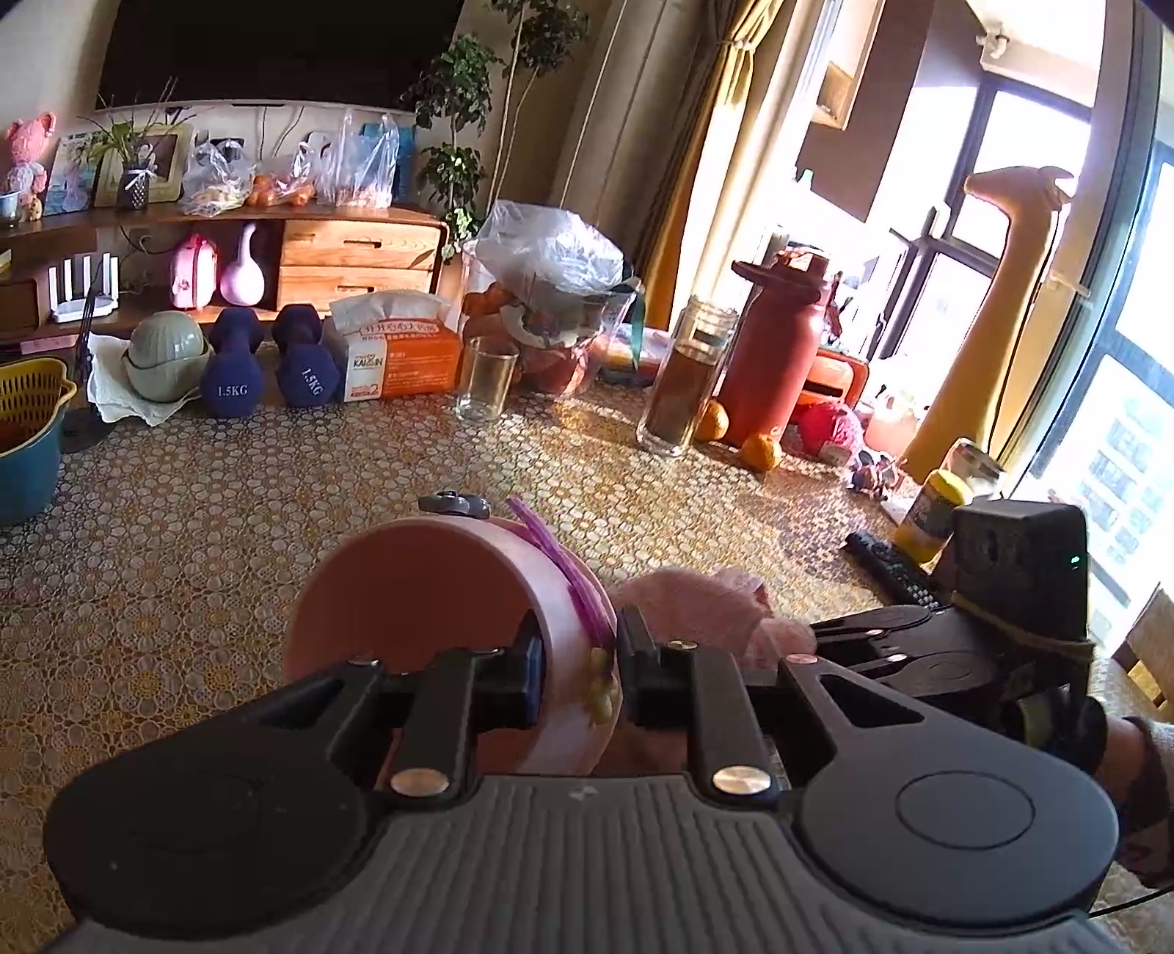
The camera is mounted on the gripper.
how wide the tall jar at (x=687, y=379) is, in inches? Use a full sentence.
The estimated width of the tall jar at (x=687, y=379) is 2.4 in.

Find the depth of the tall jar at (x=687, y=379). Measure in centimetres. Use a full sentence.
The tall jar at (x=687, y=379) appears at a camera distance of 56.3 cm.

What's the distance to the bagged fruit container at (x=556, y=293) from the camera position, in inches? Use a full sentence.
In this image, the depth of the bagged fruit container at (x=556, y=293) is roughly 22.3 in.

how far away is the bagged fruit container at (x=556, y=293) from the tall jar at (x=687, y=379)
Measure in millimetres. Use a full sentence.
The distance of the tall jar at (x=687, y=379) from the bagged fruit container at (x=556, y=293) is about 167 mm.

